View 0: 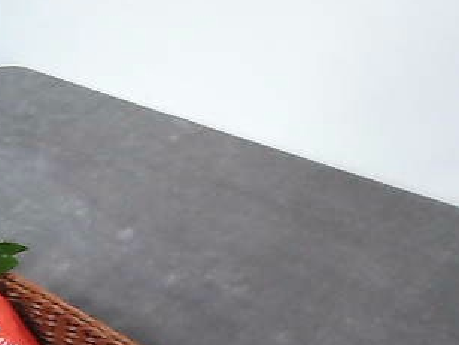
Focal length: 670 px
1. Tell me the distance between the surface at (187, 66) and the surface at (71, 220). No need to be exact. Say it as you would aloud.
Twenty-four centimetres.
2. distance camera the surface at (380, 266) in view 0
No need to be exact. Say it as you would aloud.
Sixty centimetres.
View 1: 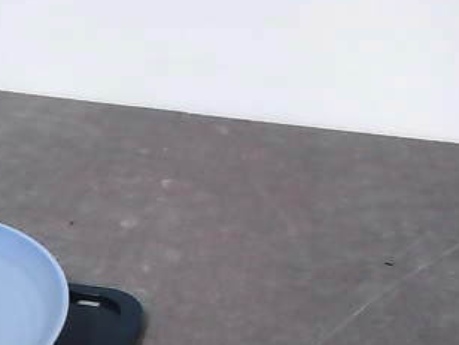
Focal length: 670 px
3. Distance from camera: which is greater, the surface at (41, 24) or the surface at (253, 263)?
The surface at (41, 24).
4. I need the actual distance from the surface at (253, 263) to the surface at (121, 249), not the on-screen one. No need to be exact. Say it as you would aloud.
Nine centimetres.
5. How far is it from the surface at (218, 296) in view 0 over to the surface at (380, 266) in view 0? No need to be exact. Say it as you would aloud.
Fifteen centimetres.
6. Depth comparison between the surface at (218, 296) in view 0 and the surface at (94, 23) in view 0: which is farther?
The surface at (94, 23) in view 0.
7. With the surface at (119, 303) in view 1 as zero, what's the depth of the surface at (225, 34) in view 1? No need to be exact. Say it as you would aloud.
Thirty-four centimetres.
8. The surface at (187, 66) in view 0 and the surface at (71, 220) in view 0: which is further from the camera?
The surface at (187, 66) in view 0.
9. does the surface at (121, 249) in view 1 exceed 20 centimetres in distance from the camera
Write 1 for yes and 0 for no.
1
